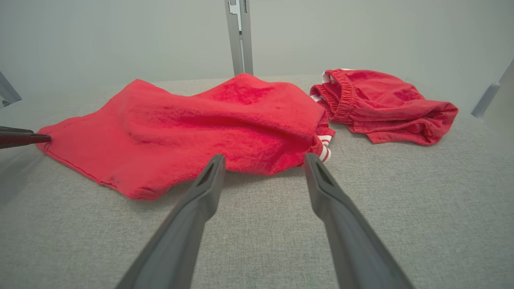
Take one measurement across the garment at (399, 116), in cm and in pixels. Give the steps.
Real span ≈ 18.3 cm
Edges: (322, 80), (442, 137)
Span in pixels = sqrt((442 - 322)^2 + (137 - 80)^2) = 133 px
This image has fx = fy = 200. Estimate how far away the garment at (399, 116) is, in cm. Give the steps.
Depth = focal length * real span / span in pixels = 200 * 18.3 / 133 = 27.5 cm
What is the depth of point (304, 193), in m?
0.213
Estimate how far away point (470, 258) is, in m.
0.162
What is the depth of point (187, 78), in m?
0.784
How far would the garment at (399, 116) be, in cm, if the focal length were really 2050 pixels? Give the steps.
Depth = focal length * real span / span in pixels = 2050 * 18.3 / 133 = 282.1 cm
